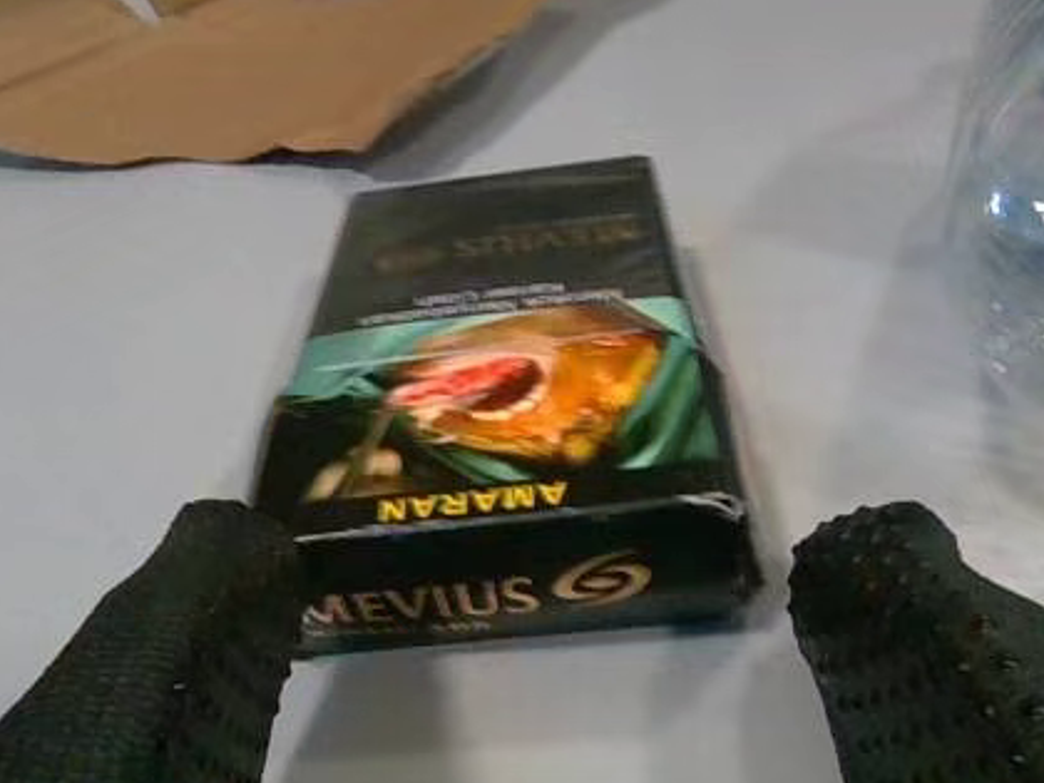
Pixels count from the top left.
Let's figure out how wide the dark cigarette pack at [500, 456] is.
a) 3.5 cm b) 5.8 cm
b
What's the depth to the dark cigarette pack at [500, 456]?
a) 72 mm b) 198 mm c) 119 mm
c
